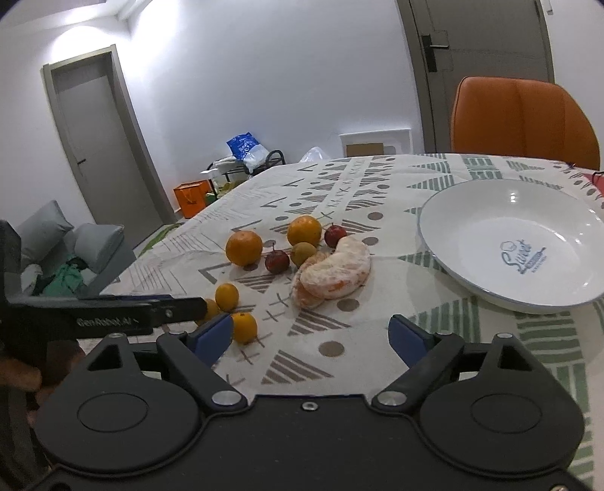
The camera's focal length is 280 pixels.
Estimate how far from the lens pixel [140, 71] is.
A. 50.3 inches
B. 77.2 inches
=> B
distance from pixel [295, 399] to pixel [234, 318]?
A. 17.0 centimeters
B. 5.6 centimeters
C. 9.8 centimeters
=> A
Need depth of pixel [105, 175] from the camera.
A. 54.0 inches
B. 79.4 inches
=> B
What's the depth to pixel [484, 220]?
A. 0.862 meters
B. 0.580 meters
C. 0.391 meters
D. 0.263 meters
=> D
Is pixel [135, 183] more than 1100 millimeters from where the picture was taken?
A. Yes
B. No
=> A
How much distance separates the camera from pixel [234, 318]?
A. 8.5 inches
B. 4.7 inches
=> A
